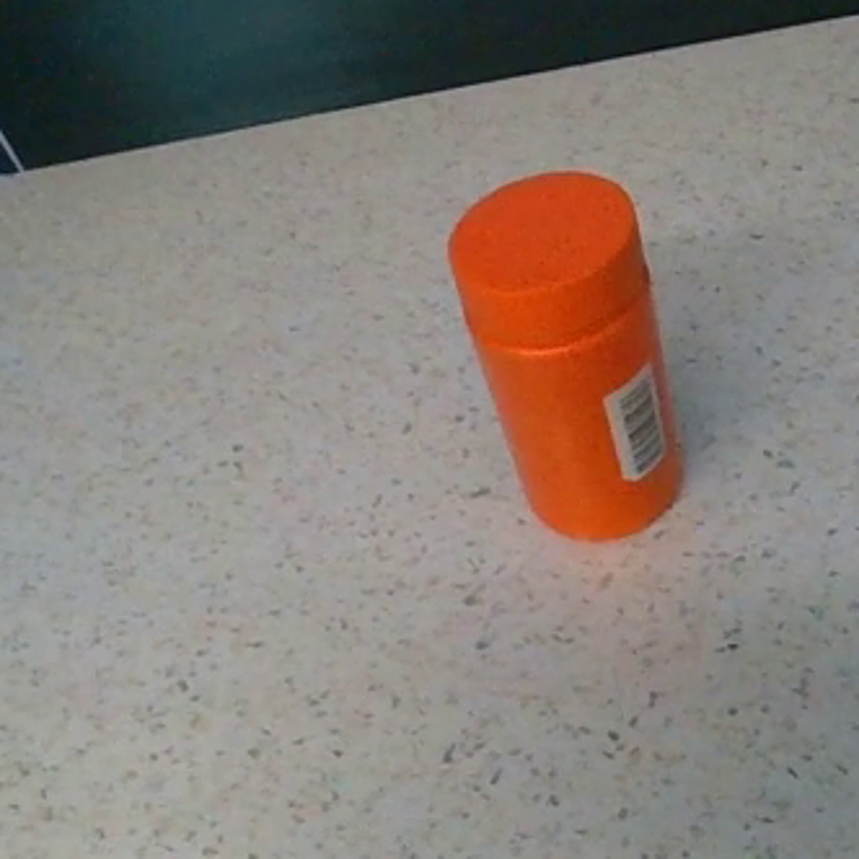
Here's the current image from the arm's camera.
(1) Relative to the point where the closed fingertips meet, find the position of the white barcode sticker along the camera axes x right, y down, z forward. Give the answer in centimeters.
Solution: (6.0, -4.4, 19.3)
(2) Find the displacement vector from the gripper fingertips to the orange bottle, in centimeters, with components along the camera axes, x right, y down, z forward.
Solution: (3.3, -8.4, 16.8)
